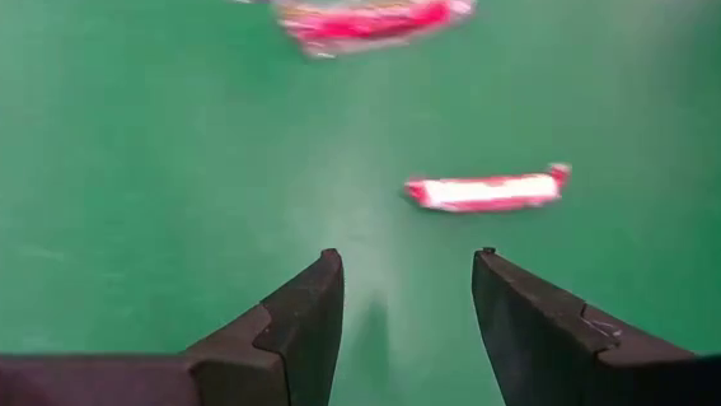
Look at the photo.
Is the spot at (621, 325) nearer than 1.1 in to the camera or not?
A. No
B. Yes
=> A
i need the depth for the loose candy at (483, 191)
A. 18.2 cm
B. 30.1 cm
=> A
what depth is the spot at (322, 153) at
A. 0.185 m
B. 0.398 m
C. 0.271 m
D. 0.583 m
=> A
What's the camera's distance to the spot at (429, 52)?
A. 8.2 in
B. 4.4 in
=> A
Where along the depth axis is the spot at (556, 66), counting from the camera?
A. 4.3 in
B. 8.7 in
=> B
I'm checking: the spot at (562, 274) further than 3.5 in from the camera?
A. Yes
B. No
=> A
